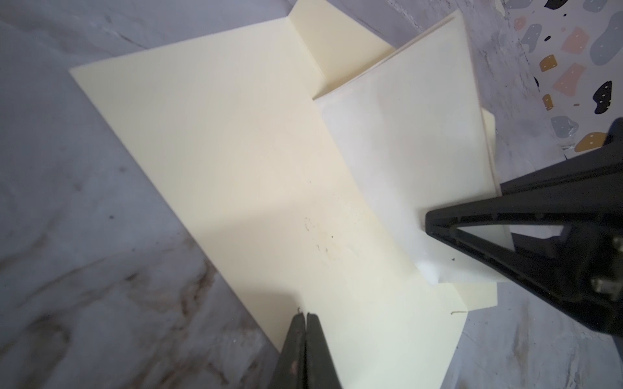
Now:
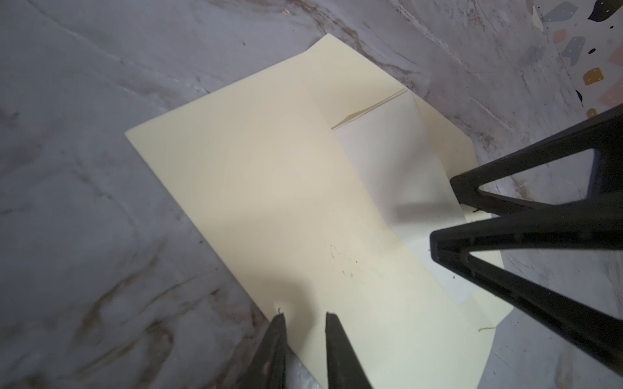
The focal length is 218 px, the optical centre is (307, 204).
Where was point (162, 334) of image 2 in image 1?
[53, 331]
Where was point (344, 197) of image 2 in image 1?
[298, 168]
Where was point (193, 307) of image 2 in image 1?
[100, 296]
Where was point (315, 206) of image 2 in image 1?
[264, 176]
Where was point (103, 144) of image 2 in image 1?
out of view
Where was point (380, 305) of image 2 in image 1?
[338, 284]
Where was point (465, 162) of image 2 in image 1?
hidden
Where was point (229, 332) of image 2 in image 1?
[151, 323]
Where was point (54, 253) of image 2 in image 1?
out of view
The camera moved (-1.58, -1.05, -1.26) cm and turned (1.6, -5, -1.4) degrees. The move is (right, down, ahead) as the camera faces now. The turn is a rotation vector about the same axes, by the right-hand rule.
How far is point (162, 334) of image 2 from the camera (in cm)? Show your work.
Same point in image 1: (53, 331)
Lens distortion: small, but non-square pixels can throw off triangulation
Depth ≈ 8.3 cm
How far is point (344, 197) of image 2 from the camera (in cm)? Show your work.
Same point in image 1: (298, 168)
Lens distortion: small
Without the rotation = (298, 168) rotated by (-1.6, 5, 1.4) degrees = (318, 174)
Disparity in x = 318 - 344 = -26 px
Pixels from centre = 318 - 307 = 11 px
Depth = (focal length · move right - pixels from centre · move ahead) / disparity = (218 · (-1.58) - 11 · (-1.26)) / (-26) = (-344.44 - (-13.86)) / (-26) = -330.58 / (-26) = 12.7 cm
